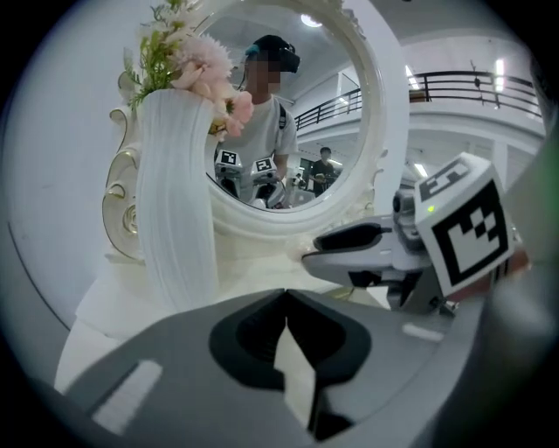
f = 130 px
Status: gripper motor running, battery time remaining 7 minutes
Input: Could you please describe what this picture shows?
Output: A wide-angle view from a gripper shows a white surface with flowers in a pale vase and an ornate round mirror reflecting a person in a headset, with another gripper bearing a black-and-white marker on the right.
Input: Which of these is closer to the viewer: the ribbed white vase located at (175,219) or the point at (340,231)?
Output: The ribbed white vase located at (175,219) is nearer.
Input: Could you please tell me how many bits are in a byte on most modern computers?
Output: Eight bits
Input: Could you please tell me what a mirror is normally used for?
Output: Seeing one's reflection
Input: How far is the point at (314,282) from where the picture was taken, in inches?
Output: It's about 9.3 inches away.
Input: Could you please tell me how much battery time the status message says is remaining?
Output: 7 minutes
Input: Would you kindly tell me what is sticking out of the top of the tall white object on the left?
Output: Pink flowers with greenery
